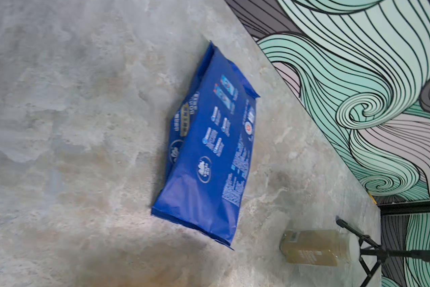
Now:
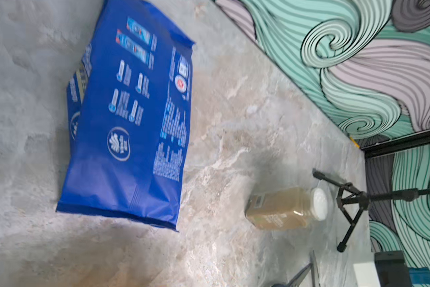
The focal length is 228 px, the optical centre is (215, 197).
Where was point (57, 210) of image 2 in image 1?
[151, 213]
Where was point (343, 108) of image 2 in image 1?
[366, 166]
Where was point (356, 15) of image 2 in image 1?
[389, 92]
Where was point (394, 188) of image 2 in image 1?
[408, 248]
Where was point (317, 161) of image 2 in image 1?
[340, 209]
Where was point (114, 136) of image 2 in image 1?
[202, 162]
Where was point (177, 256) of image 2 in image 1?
[224, 272]
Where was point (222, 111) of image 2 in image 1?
[270, 154]
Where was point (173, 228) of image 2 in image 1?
[229, 246]
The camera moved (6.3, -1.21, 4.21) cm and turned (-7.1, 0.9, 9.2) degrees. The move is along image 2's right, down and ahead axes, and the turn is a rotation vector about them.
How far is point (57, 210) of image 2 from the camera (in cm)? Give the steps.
Same point in image 1: (151, 213)
Lens distortion: small
With the camera's turn undone = (151, 213) rotated by (7.1, -0.9, -9.2) degrees = (149, 195)
Disparity in x = 149 - 57 = 92 px
Pixels from centre = 149 - 215 = -66 px
Depth = (focal length × move right - pixels from centre × move ahead) / disparity = (228 × 6.3 - (-66) × 4.21) / 92 = (1436.4 - (-277.86)) / 92 = 1714.26 / 92 = 18.6 cm
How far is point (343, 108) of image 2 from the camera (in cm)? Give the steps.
Same point in image 1: (366, 166)
Lens distortion: small, but non-square pixels can throw off triangulation
Estimated depth ≈ 63.5 cm
